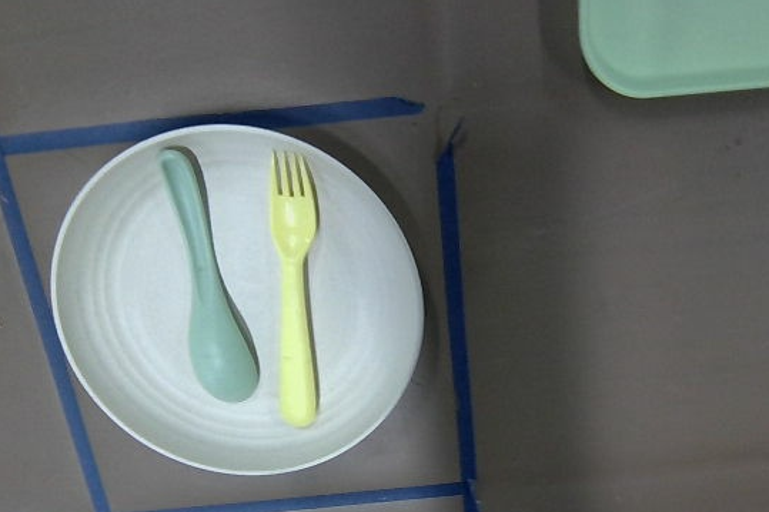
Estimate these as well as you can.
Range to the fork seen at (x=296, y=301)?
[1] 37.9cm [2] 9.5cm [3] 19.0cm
1

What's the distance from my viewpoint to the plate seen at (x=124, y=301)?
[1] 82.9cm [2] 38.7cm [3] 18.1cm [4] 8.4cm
2

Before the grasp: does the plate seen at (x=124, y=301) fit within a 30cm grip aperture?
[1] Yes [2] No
1

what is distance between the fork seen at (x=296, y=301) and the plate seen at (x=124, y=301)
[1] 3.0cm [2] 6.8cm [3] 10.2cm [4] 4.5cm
3

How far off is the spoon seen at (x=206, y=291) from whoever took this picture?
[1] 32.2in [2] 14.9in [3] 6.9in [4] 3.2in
2

